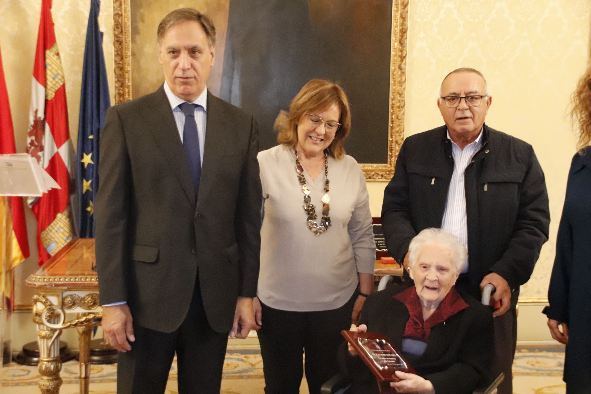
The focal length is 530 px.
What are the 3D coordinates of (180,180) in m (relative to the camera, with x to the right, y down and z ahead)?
(-0.40, -0.06, 1.82)

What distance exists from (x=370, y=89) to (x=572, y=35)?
174cm

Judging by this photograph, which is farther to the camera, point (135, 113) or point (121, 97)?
point (121, 97)

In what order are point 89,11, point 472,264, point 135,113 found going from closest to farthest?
1. point 135,113
2. point 472,264
3. point 89,11

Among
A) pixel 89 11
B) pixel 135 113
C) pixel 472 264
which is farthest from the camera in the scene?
pixel 89 11

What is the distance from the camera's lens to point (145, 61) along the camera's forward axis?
401 centimetres

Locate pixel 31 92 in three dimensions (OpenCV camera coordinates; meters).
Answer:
(-1.88, -0.74, 3.76)

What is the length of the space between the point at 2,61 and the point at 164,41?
2499 millimetres

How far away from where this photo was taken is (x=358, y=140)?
14.1 ft

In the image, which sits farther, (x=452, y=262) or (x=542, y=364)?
(x=542, y=364)

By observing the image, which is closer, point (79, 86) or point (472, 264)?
point (472, 264)

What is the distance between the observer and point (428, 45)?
4.28m

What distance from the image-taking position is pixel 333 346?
7.90ft

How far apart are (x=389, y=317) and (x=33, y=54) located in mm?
3290

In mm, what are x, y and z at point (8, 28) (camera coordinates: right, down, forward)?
(-2096, -1231, 3840)

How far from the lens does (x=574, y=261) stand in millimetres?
2096

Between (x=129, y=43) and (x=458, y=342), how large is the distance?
3191 millimetres

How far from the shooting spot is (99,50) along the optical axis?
380 cm

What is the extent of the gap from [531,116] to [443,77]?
2.69ft

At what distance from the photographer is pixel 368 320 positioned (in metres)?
2.24

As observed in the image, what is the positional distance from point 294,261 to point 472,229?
2.68 feet

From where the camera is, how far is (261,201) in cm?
219

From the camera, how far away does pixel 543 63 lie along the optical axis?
434cm
